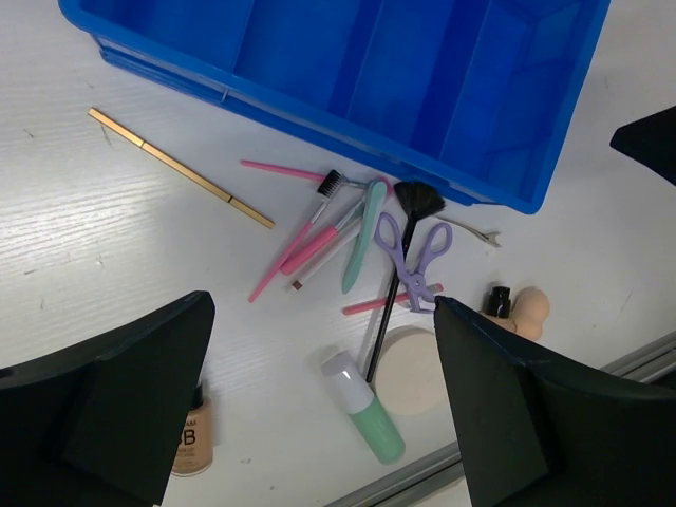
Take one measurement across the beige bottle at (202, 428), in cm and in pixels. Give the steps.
Actual size: about 5.8 cm
Edges: (189, 475), (210, 400)
Size in the image = sqrt((210 - 189)^2 + (475 - 400)^2) = 78 px
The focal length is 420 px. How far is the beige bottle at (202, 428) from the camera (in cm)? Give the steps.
Depth = focal length * actual size / size in the image = 420 * 5.8 / 78 = 31.2 cm
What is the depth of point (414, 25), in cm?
35.9
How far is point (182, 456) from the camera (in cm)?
31.6
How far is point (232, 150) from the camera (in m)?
0.328
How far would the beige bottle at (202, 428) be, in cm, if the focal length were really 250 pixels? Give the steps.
Depth = focal length * actual size / size in the image = 250 * 5.8 / 78 = 18.6 cm
